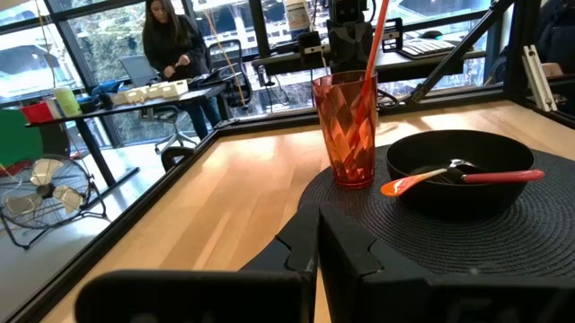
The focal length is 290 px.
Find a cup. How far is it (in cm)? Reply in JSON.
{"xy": [348, 115], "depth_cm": 40.0}
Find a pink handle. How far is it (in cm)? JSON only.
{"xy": [519, 176], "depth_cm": 26.7}
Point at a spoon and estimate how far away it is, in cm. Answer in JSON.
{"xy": [396, 187], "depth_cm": 30.6}
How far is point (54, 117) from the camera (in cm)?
232.1
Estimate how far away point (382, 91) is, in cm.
78.5
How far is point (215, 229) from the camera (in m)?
0.429
